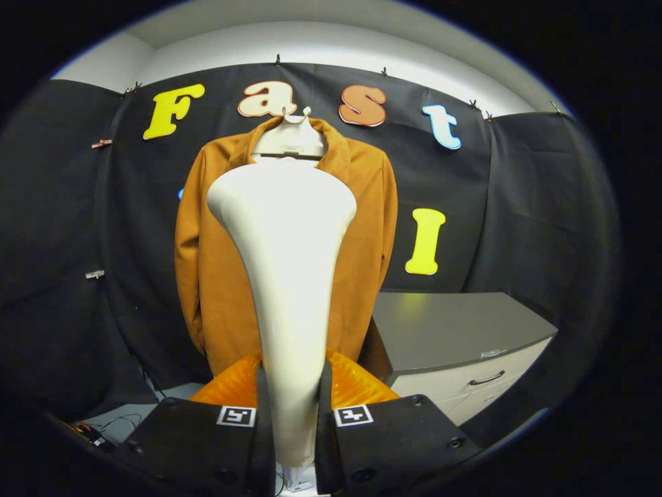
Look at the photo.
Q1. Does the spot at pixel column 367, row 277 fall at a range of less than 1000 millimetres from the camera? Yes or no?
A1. yes

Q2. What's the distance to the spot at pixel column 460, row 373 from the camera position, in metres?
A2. 0.291 metres

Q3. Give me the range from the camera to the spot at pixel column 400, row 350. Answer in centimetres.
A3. 32.9 centimetres

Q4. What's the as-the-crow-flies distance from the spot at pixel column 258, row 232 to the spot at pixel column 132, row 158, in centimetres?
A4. 104.6 centimetres

